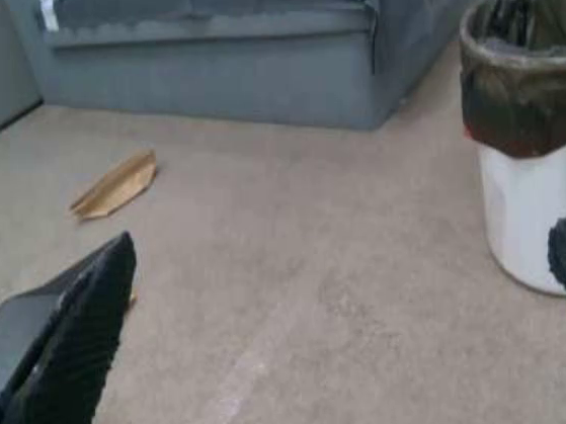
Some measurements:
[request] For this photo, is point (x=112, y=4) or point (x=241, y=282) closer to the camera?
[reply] The nearer one is point (x=241, y=282).
